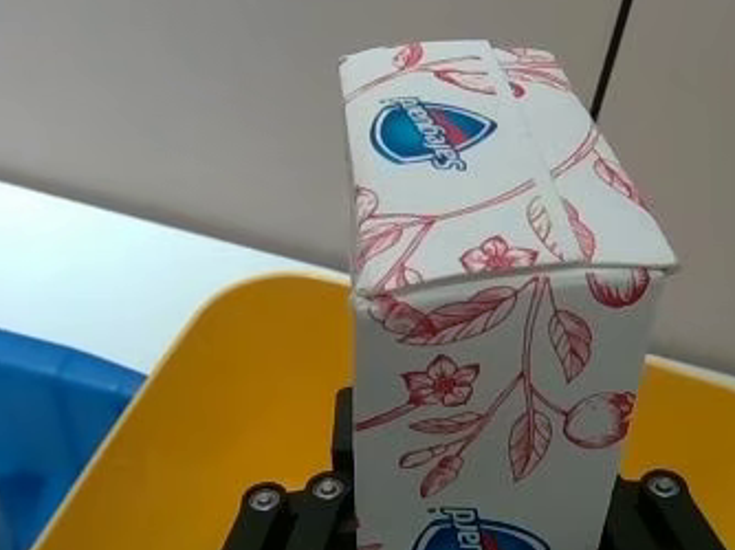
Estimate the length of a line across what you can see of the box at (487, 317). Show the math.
Physical size ≈ 3.3 cm
Edge pixels: (357, 322), (654, 311)
Size in pixels = √((654 − 357)² + (322 − 311)²) = 297 px
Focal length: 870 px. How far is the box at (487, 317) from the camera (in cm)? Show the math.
Depth = focal length × physical size ÷ size in pixels = 870 × 3.3 ÷ 297 = 9.7 cm
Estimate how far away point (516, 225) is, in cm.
10.0
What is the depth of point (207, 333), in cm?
26.0
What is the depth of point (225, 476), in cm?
29.3
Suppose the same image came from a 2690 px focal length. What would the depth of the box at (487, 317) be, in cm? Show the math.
Depth = focal length × physical size ÷ size in pixels = 2690 × 3.3 ÷ 297 = 29.9 cm
